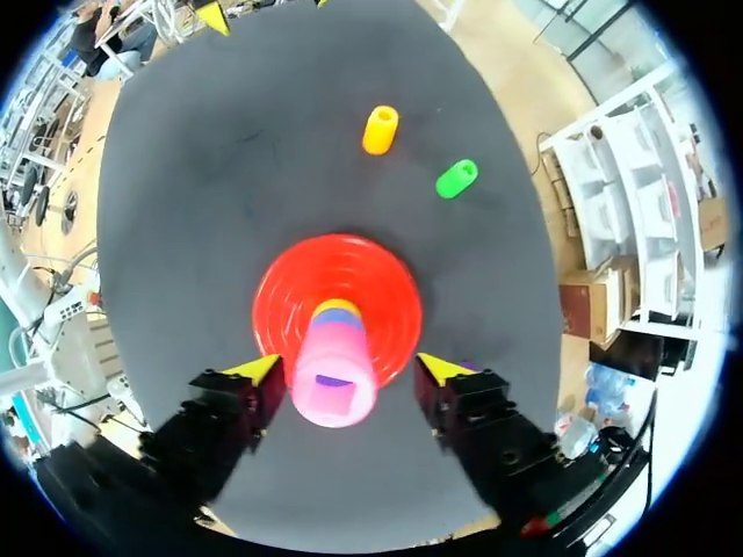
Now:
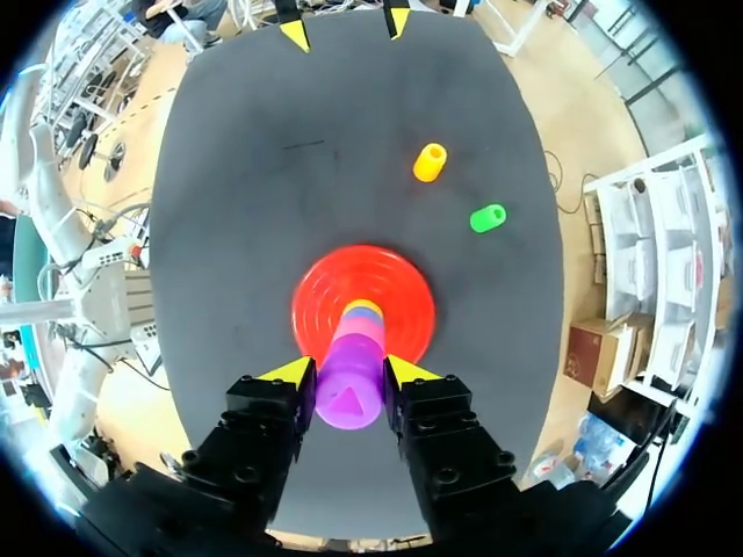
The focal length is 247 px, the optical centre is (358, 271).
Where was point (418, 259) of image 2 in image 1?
[387, 239]
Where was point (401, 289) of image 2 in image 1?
[374, 276]
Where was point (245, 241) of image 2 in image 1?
[194, 260]
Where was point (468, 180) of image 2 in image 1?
[426, 144]
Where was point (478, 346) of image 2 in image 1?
[475, 322]
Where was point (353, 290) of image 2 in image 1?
[319, 289]
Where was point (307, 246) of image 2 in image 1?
[259, 250]
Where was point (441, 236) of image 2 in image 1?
[408, 208]
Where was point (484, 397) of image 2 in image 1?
hidden
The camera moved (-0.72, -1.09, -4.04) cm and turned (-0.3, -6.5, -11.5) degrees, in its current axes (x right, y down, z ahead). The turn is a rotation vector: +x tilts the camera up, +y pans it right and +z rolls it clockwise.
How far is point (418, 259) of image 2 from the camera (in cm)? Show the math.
In image 1: (387, 239)
Lens distortion: small
With the camera's turn undone = (387, 239) rotated by (0.3, 6.5, 11.5) degrees = (422, 246)
Parallax in y = 246 - 259 = -13 px
Pixels from centre = 246 - 271 = -25 px
Depth = (focal length × move down - pixels from centre × move ahead) / parallax = (247 × (-1.09) - (-25) × (-4.04)) / (-13) = (-269.23 - 101) / (-13) = -370.23 / (-13) = 28.5 cm
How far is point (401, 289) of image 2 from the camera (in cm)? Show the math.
In image 1: (374, 276)
Lens distortion: small
With the camera's turn undone = (374, 276) rotated by (0.3, 6.5, 11.5) degrees = (401, 281)
Parallax in y = 281 - 289 = -8 px, too small to triangulate
Depth by eye ≈ 26.8 cm
